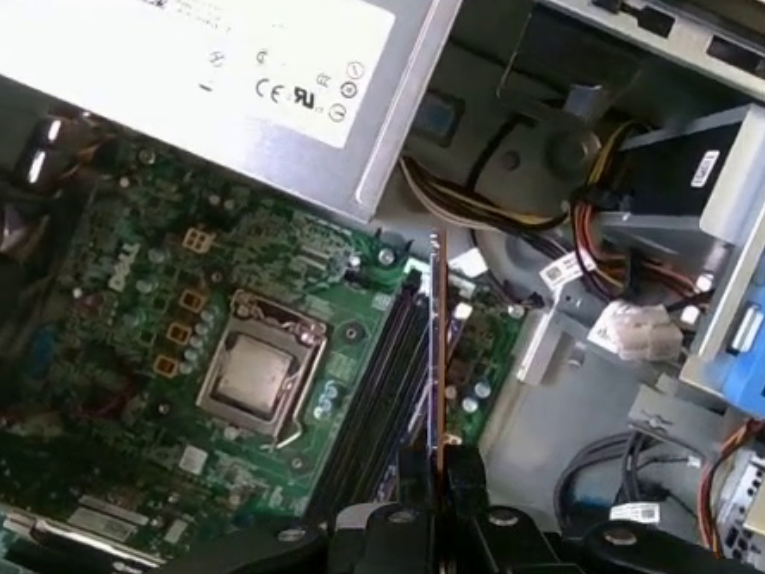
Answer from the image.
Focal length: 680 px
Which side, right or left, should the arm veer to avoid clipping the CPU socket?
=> right
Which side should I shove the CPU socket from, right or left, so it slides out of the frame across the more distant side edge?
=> left
